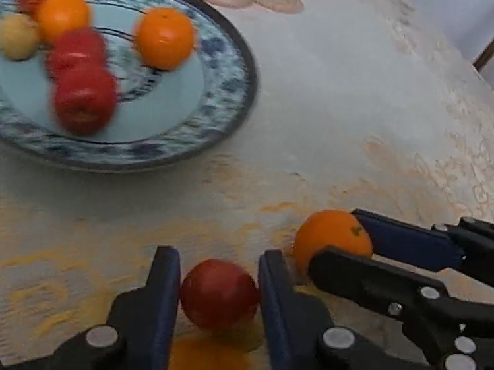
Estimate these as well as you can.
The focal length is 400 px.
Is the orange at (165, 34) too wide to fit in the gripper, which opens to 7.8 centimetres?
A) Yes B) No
B)
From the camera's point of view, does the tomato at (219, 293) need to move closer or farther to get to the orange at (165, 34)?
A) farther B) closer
A)
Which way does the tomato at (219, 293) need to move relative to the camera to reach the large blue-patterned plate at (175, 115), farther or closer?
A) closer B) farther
B)
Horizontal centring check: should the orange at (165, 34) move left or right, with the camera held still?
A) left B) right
B)
